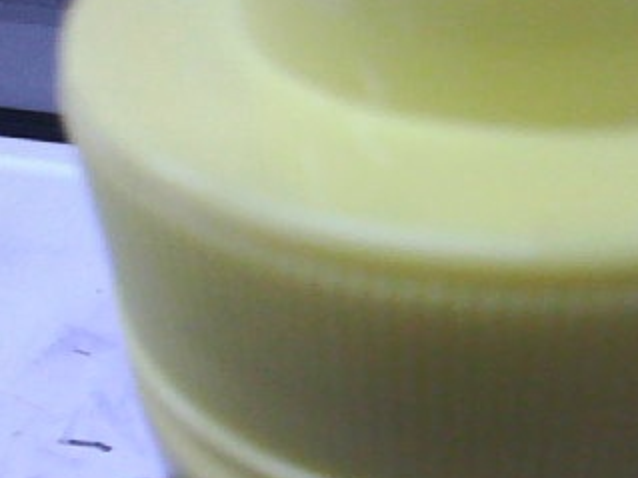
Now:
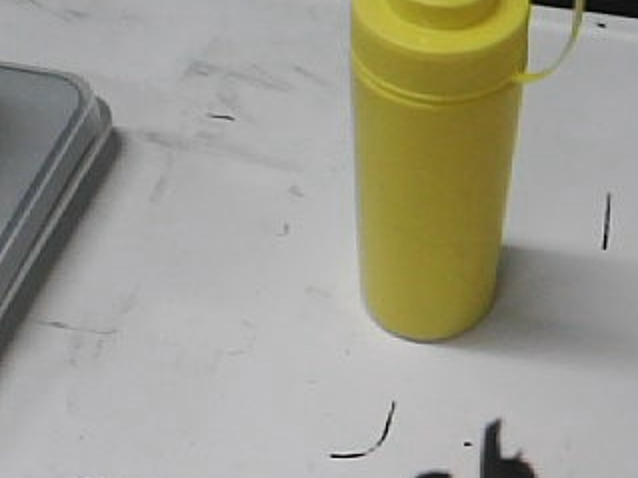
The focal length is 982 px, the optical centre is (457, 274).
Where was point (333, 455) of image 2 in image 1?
out of view
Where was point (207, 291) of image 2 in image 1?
out of view
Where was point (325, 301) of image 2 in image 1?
out of view
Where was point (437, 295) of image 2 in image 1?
out of view
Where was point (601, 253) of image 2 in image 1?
out of view
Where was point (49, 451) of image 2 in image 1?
out of view
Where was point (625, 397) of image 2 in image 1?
out of view
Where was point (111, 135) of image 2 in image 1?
out of view
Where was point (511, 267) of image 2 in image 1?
out of view
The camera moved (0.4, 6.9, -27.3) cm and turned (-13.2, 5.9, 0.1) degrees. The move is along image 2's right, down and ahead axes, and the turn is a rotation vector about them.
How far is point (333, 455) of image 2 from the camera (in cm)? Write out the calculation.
Match in image 1: out of view, so can't triangulate
Depth ≈ 40.4 cm
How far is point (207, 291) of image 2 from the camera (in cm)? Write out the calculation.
Match in image 1: out of view, so can't triangulate
Depth ≈ 45.0 cm
